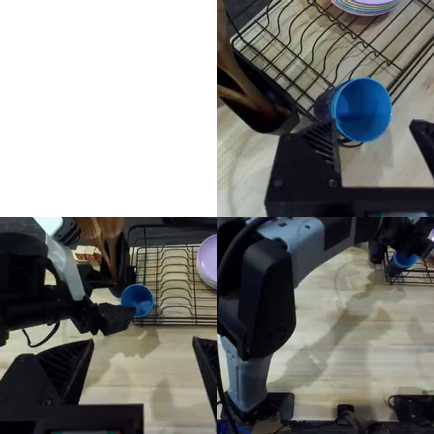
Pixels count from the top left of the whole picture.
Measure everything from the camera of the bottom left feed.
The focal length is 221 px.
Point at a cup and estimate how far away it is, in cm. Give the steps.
Location: (137, 299)
Opposite edges: (126, 287), (150, 312)
Size in pixels = sqrt((150 - 126)**2 + (312 - 287)**2) = 35 px
True size ~ 8.5 cm
Depth = focal length * true size / size in pixels = 221 * 8.5 / 35 = 53.7 cm
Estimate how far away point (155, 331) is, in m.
0.612
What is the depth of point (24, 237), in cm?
26.8
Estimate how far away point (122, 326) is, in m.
0.396
